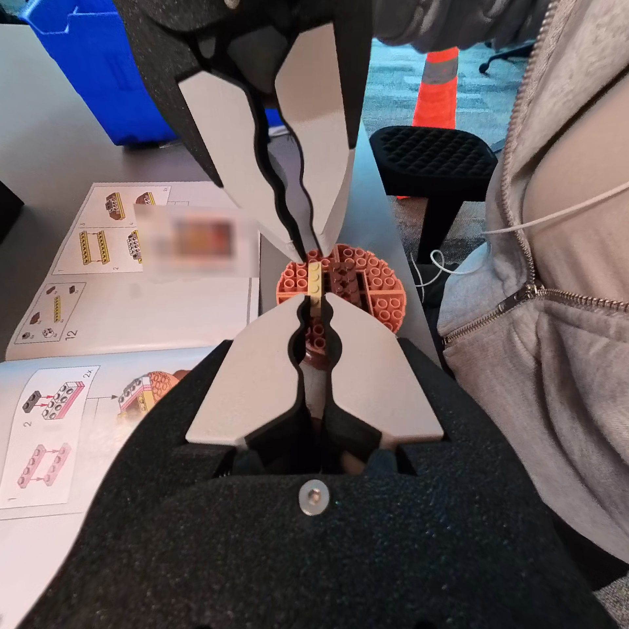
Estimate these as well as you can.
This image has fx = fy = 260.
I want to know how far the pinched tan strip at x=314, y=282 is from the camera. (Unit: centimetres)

Roughly 14.6cm

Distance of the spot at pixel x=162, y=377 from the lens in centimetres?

Roughly 17.9cm

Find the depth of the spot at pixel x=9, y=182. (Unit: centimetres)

Roughly 27.4cm

